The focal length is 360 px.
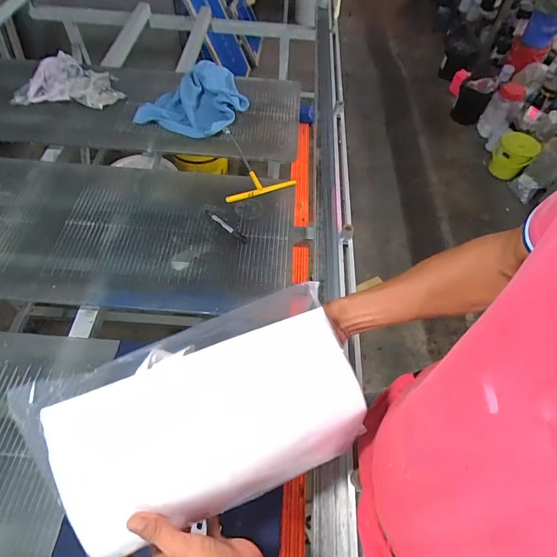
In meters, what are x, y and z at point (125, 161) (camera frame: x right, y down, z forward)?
(-0.430, -0.329, 1.024)

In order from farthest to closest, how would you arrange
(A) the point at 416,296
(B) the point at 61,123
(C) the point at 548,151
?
(C) the point at 548,151, (B) the point at 61,123, (A) the point at 416,296

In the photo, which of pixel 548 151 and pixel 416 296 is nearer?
pixel 416 296

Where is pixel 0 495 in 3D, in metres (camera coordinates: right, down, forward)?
(-0.407, 0.318, 0.534)

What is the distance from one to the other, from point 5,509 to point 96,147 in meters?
0.854

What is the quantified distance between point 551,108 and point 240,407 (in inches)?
87.80

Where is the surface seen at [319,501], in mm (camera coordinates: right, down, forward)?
(62, 336, 547)

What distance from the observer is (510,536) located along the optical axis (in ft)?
0.720

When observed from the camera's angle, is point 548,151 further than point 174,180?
Yes

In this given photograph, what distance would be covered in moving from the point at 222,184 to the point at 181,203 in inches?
4.40

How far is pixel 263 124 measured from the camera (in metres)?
1.062

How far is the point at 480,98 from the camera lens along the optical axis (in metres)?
1.958

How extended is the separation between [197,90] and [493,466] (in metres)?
1.180

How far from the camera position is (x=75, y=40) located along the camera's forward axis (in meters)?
1.755

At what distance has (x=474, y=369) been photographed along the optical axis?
10.87 inches

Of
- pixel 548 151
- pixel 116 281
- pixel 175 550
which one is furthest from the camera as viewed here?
pixel 548 151

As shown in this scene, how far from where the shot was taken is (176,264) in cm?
77.7

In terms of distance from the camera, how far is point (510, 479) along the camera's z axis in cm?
22.3

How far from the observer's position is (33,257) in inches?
30.81

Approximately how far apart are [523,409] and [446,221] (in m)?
1.723

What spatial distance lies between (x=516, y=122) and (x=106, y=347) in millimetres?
2164

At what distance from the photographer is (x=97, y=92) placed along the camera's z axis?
3.637ft

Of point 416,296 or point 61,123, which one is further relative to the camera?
point 61,123
